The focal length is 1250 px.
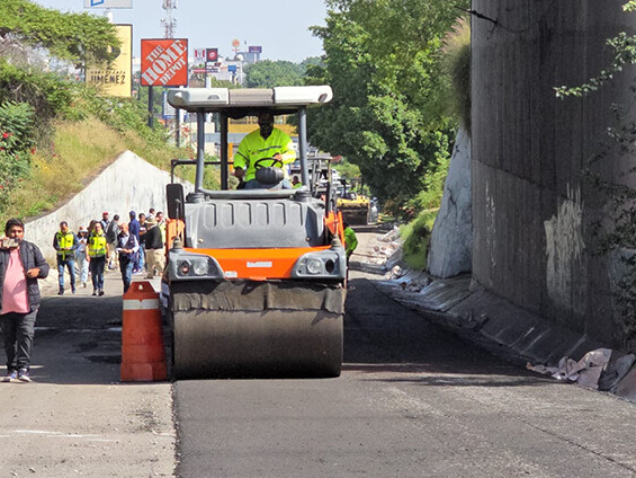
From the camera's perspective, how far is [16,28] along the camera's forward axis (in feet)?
196

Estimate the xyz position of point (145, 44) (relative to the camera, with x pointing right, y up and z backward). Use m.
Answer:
(-9.81, 11.06, -70.99)

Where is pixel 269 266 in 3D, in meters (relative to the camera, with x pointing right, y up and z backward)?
(-0.50, -0.28, -12.88)

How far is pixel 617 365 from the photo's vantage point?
46.7ft

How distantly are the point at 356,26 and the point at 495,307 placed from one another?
52000 mm

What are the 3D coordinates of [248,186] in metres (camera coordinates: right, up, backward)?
(-0.81, 0.61, -14.47)

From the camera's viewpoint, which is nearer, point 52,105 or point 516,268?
point 516,268

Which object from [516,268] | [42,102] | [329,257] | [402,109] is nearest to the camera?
[329,257]

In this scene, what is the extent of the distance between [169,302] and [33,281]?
1.59 metres

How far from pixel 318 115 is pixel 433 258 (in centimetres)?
4070

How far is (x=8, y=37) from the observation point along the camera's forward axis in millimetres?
57353

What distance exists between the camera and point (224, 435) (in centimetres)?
967

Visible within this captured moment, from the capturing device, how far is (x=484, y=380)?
13.8 meters

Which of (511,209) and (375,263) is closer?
(511,209)

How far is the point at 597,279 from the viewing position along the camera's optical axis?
1590 cm

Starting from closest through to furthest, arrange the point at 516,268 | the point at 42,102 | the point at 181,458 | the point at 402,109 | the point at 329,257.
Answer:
the point at 181,458
the point at 329,257
the point at 516,268
the point at 42,102
the point at 402,109

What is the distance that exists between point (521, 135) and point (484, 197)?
448 cm

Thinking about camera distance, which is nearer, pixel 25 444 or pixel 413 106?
pixel 25 444

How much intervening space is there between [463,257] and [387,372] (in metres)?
17.4

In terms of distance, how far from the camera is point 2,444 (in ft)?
31.1

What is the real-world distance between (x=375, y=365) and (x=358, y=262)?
113ft

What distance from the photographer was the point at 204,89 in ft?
46.3

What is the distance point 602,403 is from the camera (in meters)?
11.9
